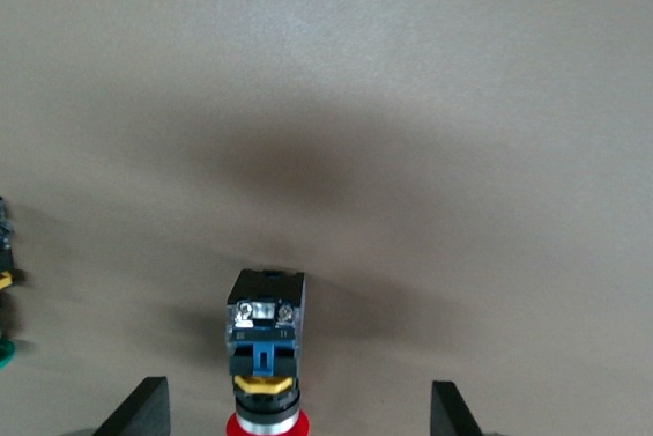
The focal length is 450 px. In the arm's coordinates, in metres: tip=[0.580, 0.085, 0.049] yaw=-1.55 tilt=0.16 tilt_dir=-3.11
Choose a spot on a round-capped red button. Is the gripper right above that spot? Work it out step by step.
Round-capped red button: at (266, 375)
Going straight down, the gripper lands at: (308, 336)
Gap right in the picture ≈ -0.016 m
Gap up in the picture ≈ -0.004 m
Picture right, in the arm's axes = (cos(yaw), sin(yaw)) = (cos(-1.55), sin(-1.55)) = (0.021, -1.000)
Picture up, in the arm's axes = (-sin(yaw), cos(yaw)) = (1.000, 0.021)
Move = gap right * picture right + gap up * picture up = -0.016 * (0.021, -1.000) + (-0.004) * (1.000, 0.021) = (-0.004, 0.016) m
Goal = tip + move = (0.580, 0.085) + (-0.004, 0.016) = (0.576, 0.101) m
Length of the move = sqrt((-0.004)^2 + 0.016^2) = 0.016 m
Lined up (within 0.02 m)? 0.016 < 0.02, so yes
